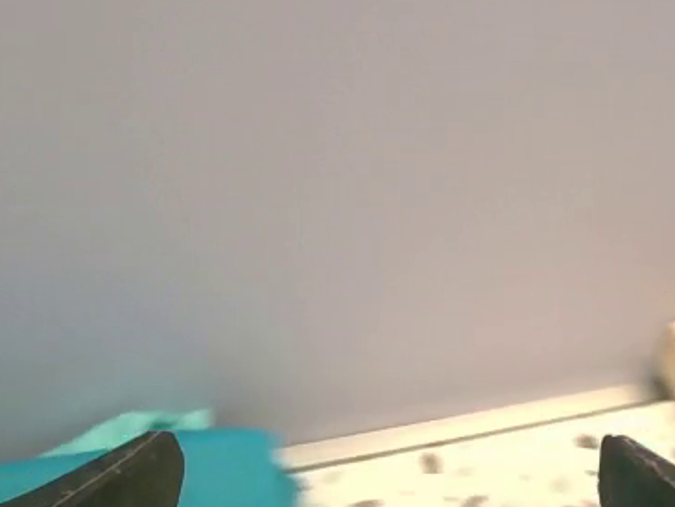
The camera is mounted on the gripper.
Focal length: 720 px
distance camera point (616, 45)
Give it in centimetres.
approximately 38.1 cm
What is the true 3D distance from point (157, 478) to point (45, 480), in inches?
approximately 15.0 in
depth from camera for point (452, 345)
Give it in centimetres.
approximately 52.8 cm
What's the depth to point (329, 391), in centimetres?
approximately 54.1 cm
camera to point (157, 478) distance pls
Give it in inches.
approximately 5.3 in
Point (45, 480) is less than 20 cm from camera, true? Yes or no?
no
